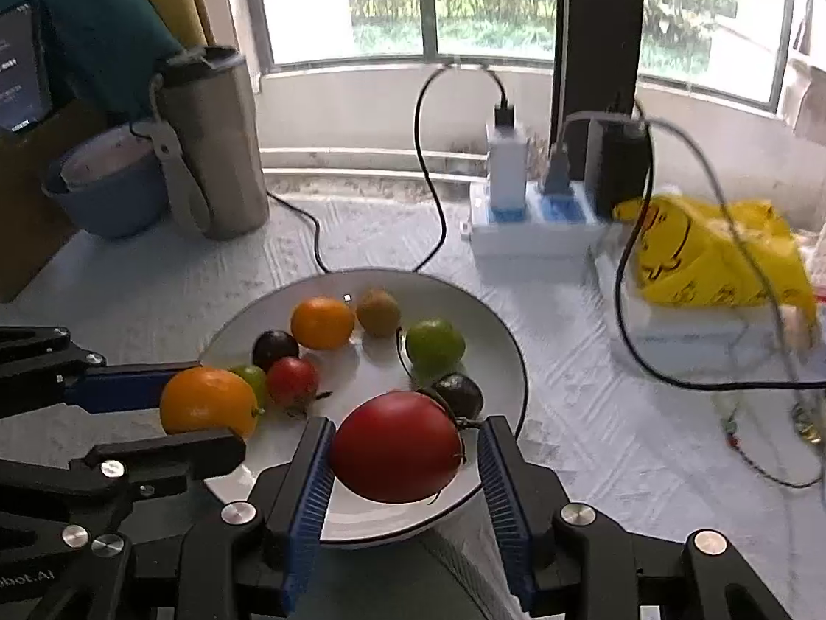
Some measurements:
Operator: To keep the part of the yellow bag at (689, 261) in the shot while discarding one half, right or left, which half goes?
Robot: left
Operator: Suppose the red tomato at (398, 450) is dragged straight away from the orange at (201, 397). Which way does it move in the camera's view, right or left?
Robot: right
Operator: Excluding the object nearer the left edge of the view, which one remains, the orange at (201, 397) or the red tomato at (398, 450)?
Robot: the red tomato
